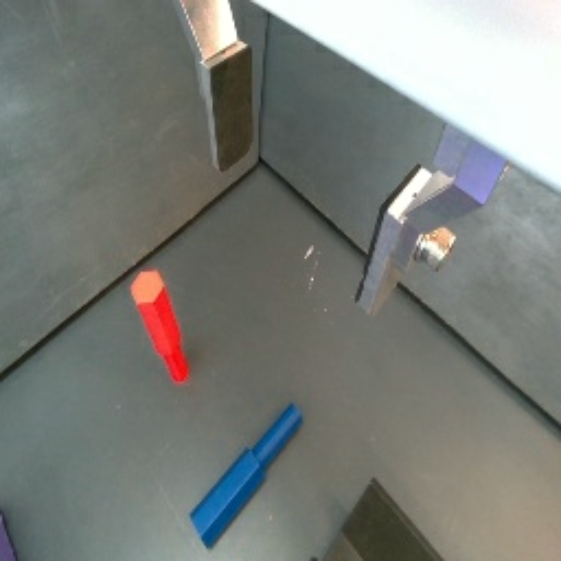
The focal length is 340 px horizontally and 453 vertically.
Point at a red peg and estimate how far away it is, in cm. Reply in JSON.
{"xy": [163, 325], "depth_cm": 24.5}
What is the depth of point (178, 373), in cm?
29.9
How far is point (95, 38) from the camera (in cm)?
32.5
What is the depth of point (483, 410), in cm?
29.8
